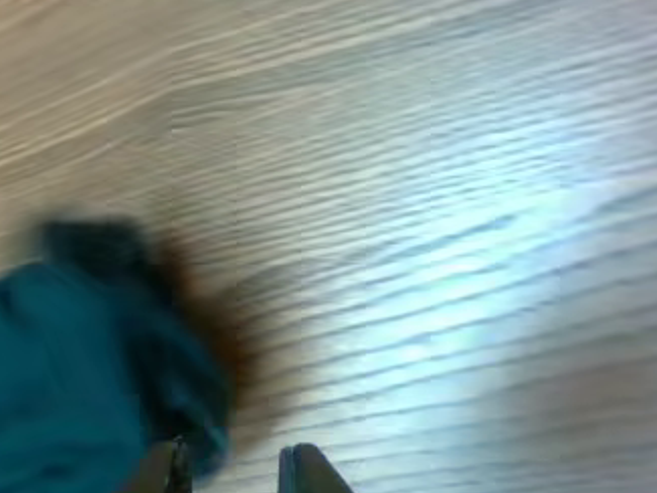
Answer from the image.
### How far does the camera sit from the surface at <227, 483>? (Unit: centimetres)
roughly 31.6 cm

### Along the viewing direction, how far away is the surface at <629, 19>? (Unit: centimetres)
roughly 27.9 cm

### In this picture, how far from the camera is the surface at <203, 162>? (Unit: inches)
roughly 13.0 in

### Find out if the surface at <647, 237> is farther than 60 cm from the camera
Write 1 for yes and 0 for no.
0

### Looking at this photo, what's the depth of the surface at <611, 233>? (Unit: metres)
roughly 0.277 m

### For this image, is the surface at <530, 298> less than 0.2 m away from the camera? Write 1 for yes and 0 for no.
0

